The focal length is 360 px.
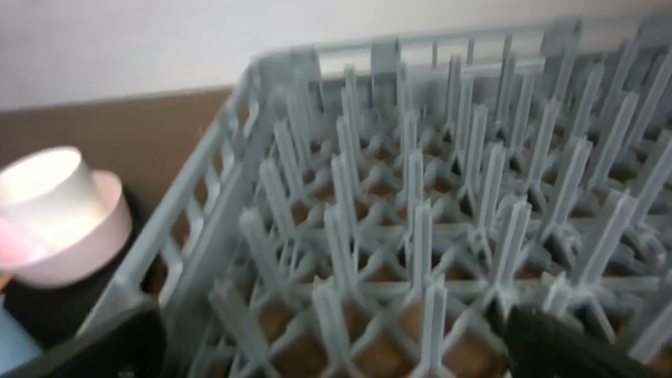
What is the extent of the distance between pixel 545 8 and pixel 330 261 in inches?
19.31

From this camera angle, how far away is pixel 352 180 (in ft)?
1.093

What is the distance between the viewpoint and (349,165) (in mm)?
320

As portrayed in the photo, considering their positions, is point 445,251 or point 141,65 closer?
point 445,251

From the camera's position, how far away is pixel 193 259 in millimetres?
249

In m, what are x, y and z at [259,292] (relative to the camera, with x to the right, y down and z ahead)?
(-0.058, 0.078, 0.274)

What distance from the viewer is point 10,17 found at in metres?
0.585

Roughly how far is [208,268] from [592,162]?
0.330 meters

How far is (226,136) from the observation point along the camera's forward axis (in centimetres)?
31.8

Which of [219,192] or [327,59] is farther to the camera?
[327,59]

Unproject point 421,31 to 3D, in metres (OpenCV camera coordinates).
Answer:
(0.131, -0.241, 0.552)

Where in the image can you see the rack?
(430, 211)

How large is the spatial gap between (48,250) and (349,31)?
1.548 ft

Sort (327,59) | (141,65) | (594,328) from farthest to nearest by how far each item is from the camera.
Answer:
1. (141,65)
2. (327,59)
3. (594,328)

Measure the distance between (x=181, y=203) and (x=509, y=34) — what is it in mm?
371

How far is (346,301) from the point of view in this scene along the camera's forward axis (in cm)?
26.8

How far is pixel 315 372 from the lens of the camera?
0.236m

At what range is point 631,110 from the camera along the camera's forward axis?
27.1cm
